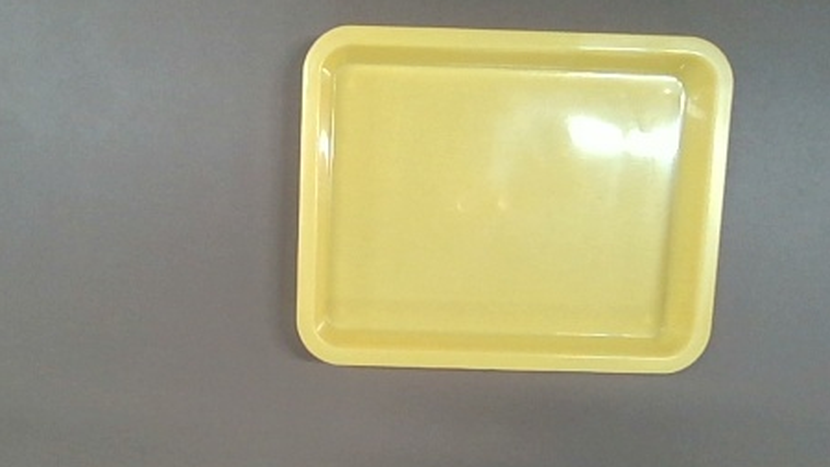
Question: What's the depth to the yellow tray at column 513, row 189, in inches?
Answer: It's roughly 23.0 inches from the lens.

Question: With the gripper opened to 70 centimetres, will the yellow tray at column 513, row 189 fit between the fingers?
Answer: Yep.

